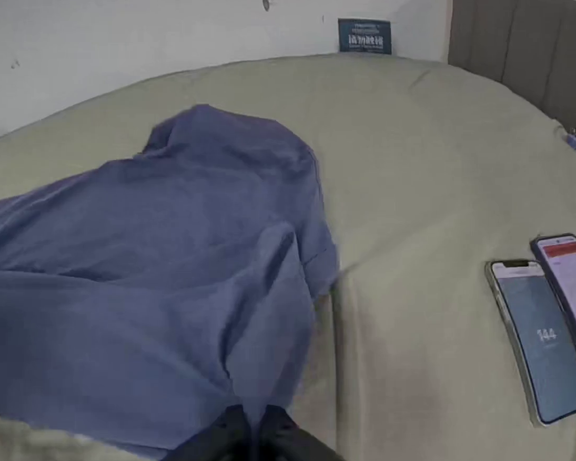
From where the picture was taken, the spot at (350, 290) is about 0.21m away.
From where the picture was taken, the spot at (393, 323) is about 0.19m away.
The camera's distance to the spot at (168, 342) comes out to 0.17m.
The spot at (120, 458) has a depth from the camera of 0.12m.
The camera depth at the spot at (334, 294) is 0.21m.
